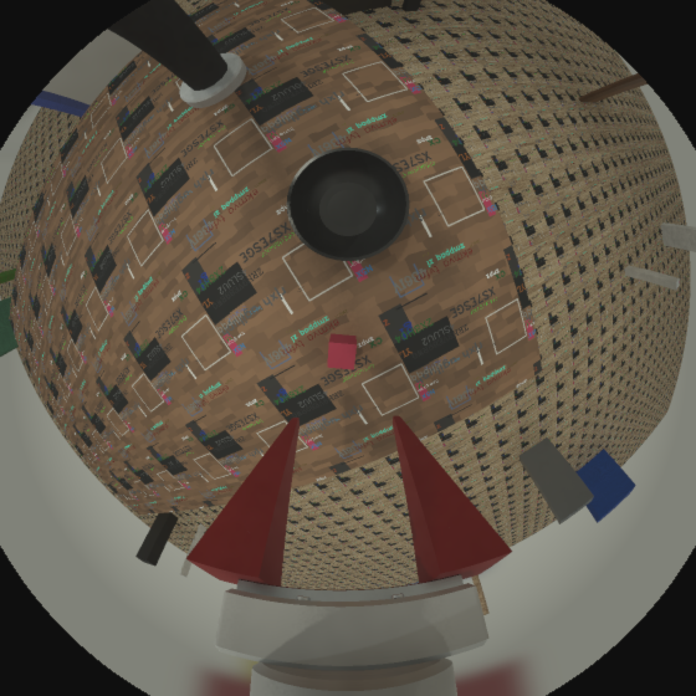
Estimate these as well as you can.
Input: Distance from camera to point (581, 394): does it exceed 80cm?
Output: Yes.
Input: Tell me the distance between the camera and the bowl near (348, 204). In cm, please. A rough figure will do.
Output: 22
Input: What distance separates the bowl near (348, 204) from the cube near (342, 352), in cm? A rough figure will do.
Output: 15
Input: Of the two, point (513, 418) and point (397, 72), which one is farther back?
Output: point (513, 418)
Input: Camera distance of point (281, 112), in cm? A rough figure will do.
Output: 18
Input: How far from the camera would you say the cube near (342, 352) is, in cm? A rough figure will do.
Output: 26
Input: point (526, 239) vs point (267, 204), which is further away
Output: point (526, 239)
Input: Is point (610, 303) nearer than 40cm to the camera or not?
Output: No.
